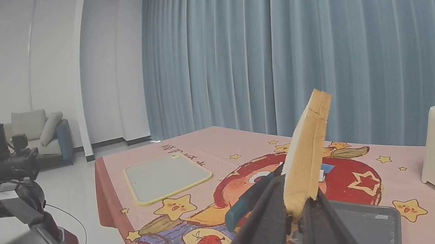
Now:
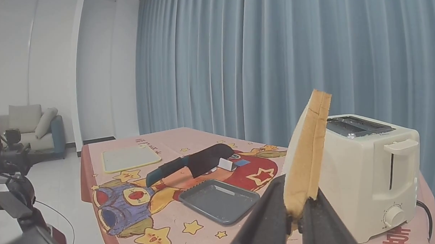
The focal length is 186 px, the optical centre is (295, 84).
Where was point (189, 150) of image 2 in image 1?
[242, 157]
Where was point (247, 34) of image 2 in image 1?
[275, 20]
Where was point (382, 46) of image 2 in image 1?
[429, 31]
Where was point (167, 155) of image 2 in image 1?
[217, 167]
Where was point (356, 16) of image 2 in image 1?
[400, 0]
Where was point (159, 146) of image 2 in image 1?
[198, 154]
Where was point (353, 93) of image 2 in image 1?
[401, 80]
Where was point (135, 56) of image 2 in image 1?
[141, 53]
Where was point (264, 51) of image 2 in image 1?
[296, 38]
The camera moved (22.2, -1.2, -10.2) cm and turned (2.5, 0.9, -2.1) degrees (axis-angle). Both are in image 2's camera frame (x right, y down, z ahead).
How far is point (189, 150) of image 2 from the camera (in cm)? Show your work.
In image 1: (242, 157)
Lens distortion: too large to triangulate
Depth by eye ~ 62.6 cm
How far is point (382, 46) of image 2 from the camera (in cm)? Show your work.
In image 1: (429, 31)
Lens distortion: too large to triangulate
Depth by eye ~ 95.5 cm
